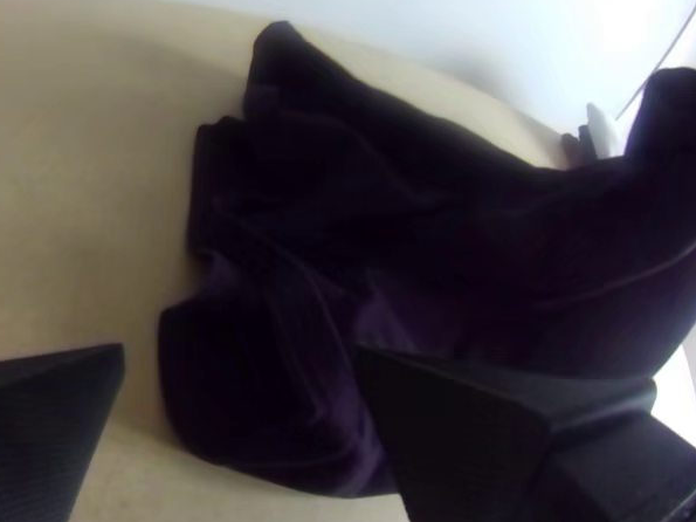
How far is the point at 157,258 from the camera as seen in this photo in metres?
0.18

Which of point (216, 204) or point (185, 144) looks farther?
point (185, 144)

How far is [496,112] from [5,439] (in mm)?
663

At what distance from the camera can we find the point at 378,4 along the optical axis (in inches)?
21.35

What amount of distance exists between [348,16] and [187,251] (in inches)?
20.56

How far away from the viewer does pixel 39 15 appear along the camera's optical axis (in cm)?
24.4

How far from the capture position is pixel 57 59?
0.22 meters

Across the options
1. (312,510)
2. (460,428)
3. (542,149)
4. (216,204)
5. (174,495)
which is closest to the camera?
(460,428)

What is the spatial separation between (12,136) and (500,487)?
0.28 metres

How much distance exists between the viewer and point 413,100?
0.44 meters

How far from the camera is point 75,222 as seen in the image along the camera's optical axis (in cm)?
17.0

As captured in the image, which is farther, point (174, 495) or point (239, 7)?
point (239, 7)

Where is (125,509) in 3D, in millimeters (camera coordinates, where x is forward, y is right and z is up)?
(119, -80, -100)

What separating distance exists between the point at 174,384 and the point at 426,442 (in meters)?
0.11

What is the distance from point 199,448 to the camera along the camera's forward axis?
0.14m

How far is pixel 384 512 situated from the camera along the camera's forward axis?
17.4 centimetres

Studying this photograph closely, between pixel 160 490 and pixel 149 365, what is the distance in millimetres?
56

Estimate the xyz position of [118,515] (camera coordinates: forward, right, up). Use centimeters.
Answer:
(11.6, -8.2, -10.2)

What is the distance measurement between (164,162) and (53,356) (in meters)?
0.18

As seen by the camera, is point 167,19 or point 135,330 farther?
point 167,19

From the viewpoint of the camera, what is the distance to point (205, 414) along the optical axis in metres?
0.14

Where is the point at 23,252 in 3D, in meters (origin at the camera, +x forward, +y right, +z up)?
(0.148, -0.153, 0.004)

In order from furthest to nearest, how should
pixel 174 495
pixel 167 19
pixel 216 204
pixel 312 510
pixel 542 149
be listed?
1. pixel 542 149
2. pixel 167 19
3. pixel 216 204
4. pixel 312 510
5. pixel 174 495
